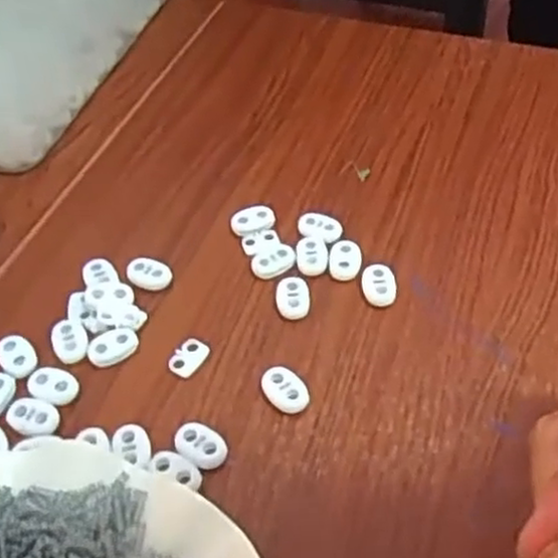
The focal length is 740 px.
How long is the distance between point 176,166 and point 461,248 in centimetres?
16.4

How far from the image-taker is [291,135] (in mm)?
432

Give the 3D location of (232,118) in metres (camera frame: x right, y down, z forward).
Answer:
(-0.028, -0.097, 0.443)

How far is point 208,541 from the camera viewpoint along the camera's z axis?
0.859ft

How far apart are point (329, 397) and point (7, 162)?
23.3 centimetres

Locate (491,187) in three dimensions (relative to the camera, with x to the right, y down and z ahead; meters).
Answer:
(0.114, -0.049, 0.398)

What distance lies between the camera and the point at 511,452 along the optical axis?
0.29m

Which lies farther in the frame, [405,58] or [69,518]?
[405,58]

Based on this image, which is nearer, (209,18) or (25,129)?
(25,129)

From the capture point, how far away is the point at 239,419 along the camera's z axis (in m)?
0.31

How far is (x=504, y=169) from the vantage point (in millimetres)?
405

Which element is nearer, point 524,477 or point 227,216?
point 524,477

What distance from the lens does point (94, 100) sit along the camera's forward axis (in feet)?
1.51

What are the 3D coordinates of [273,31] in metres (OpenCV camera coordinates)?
(-0.003, -0.169, 0.501)

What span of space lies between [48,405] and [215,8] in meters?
0.33

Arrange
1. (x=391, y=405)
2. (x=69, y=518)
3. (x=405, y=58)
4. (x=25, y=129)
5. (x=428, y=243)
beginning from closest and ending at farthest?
(x=69, y=518) < (x=391, y=405) < (x=428, y=243) < (x=25, y=129) < (x=405, y=58)

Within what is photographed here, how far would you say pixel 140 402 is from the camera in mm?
321

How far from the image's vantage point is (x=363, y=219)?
387 millimetres

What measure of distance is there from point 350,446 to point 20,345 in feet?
0.51

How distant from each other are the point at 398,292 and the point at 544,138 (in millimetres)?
145

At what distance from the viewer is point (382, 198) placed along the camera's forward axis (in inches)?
15.61

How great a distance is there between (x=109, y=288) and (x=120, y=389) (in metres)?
0.05

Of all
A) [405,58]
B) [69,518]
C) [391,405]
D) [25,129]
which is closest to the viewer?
[69,518]
